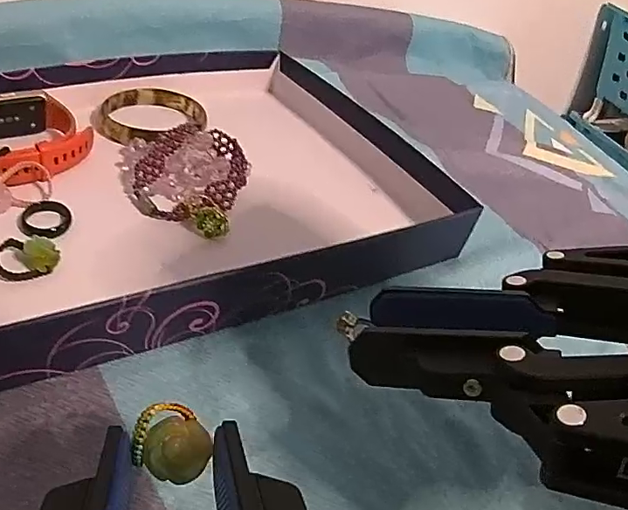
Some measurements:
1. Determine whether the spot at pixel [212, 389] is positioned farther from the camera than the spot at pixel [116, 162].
no
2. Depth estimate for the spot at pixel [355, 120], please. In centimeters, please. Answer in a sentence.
Relative to the camera, the spot at pixel [355, 120] sits at a depth of 31.5 centimeters.
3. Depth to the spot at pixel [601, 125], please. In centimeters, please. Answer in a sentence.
The estimated depth of the spot at pixel [601, 125] from the camera is 85.5 centimeters.
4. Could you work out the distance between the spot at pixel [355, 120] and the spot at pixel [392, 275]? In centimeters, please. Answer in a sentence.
The Euclidean distance from the spot at pixel [355, 120] to the spot at pixel [392, 275] measures 11.5 centimeters.
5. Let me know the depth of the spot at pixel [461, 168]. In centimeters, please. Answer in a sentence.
Along the camera's viewing axis, the spot at pixel [461, 168] is 35.5 centimeters out.
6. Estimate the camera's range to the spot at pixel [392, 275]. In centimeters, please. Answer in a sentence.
Seen from the camera, the spot at pixel [392, 275] lies at a depth of 24.2 centimeters.
